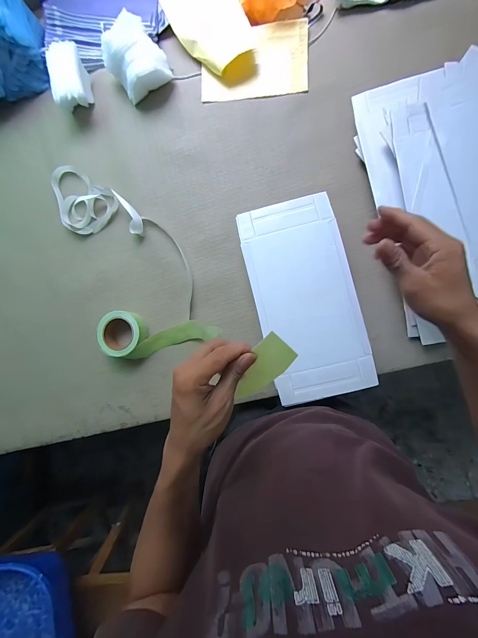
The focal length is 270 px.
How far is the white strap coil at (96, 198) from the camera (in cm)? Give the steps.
Edge pixels: (51, 182), (142, 234)
Actual size ≈ 27.8 cm
Size in the image = sqrt((142 - 51)^2 + (234 - 182)^2) = 105 px
Depth = focal length * actual size / size in the image = 270 * 27.8 / 105 = 71.5 cm
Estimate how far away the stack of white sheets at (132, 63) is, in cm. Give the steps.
Edge pixels: (122, 9), (171, 80)
Actual size ≈ 21.6 cm
Size in the image = sqrt((171 - 122)^2 + (80 - 9)^2) = 86 px
Depth = focal length * actual size / size in the image = 270 * 21.6 / 86 = 67.8 cm
